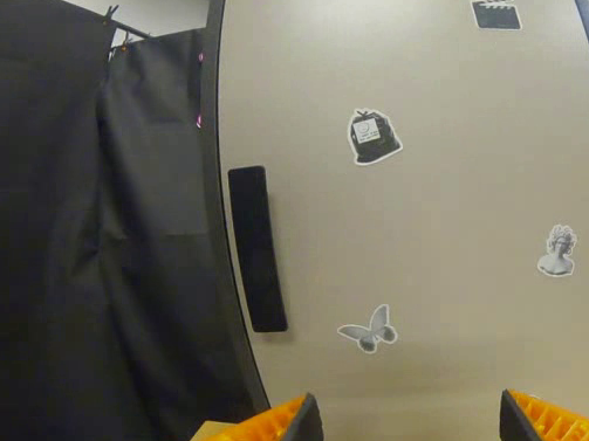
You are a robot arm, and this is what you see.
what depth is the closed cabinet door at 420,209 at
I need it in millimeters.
285 millimeters
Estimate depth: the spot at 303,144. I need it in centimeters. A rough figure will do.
30 centimeters
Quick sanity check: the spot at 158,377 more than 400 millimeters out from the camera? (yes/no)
yes
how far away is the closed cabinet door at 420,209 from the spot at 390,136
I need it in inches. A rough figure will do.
3 inches
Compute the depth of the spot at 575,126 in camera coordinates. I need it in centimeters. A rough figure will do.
25 centimeters
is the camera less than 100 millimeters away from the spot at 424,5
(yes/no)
no
